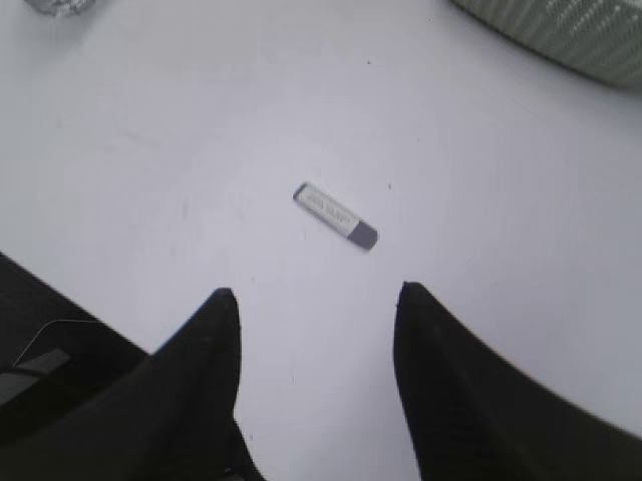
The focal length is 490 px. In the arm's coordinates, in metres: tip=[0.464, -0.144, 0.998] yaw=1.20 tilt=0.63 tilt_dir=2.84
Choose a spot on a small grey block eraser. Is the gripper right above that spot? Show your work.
Small grey block eraser: at (336, 214)
Where the gripper would land: (330, 324)
Gap right in the picture: about 0.006 m
Gap up in the picture: about 0.073 m
Picture right, in the arm's axes = (cos(yaw), sin(yaw)) = (cos(1.20), sin(1.20)) = (0.362, 0.932)
Picture up, in the arm's axes = (-sin(yaw), cos(yaw)) = (-0.932, 0.362)
Move = gap right * picture right + gap up * picture up = 0.006 * (0.362, 0.932) + 0.073 * (-0.932, 0.362) = (-0.066, 0.032) m
Target = tip + move = (0.464, -0.144) + (-0.066, 0.032) = (0.398, -0.112) m
Distance to move = sqrt((-0.066)^2 + 0.032^2) = 0.073 m
Lined up (within 0.02 m)? 0.073 >= 0.02, so no
